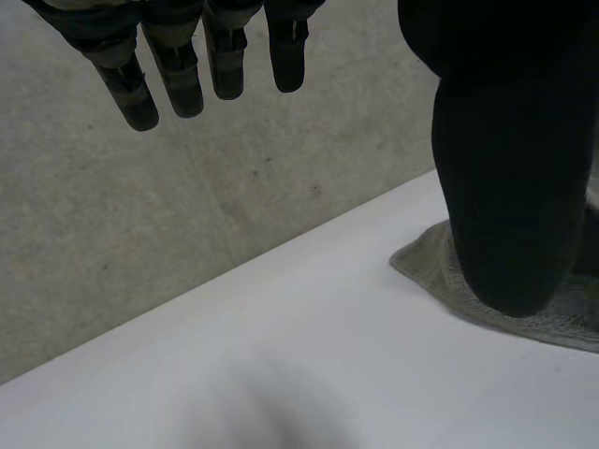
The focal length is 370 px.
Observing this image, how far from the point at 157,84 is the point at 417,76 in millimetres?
609

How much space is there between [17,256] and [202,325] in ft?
1.015

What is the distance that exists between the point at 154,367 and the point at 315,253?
0.313 meters

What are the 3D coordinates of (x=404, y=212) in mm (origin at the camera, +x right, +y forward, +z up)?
(202, 713, 29)

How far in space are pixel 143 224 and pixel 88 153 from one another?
14.1cm

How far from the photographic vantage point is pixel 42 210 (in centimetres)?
56.4

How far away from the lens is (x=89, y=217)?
0.593 meters

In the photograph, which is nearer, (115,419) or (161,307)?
(115,419)

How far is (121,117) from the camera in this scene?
0.607 m

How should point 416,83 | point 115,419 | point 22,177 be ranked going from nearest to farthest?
point 115,419 < point 22,177 < point 416,83

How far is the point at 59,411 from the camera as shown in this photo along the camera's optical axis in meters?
0.408

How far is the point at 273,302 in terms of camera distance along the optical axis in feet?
1.663

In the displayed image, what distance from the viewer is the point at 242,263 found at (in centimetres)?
71.3

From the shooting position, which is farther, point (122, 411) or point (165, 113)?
point (165, 113)

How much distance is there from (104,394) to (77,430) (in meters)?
0.055

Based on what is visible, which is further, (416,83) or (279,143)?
(416,83)

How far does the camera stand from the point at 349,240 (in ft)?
2.134

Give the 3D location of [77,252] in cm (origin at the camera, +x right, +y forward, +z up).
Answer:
(-35.9, 58.7, -3.9)

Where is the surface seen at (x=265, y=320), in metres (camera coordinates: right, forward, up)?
(-0.044, 0.466, -0.118)

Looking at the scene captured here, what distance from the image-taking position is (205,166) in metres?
0.675

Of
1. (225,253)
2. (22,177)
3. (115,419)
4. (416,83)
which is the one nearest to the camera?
(115,419)

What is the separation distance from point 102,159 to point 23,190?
11.9 centimetres

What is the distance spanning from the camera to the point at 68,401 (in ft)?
1.390
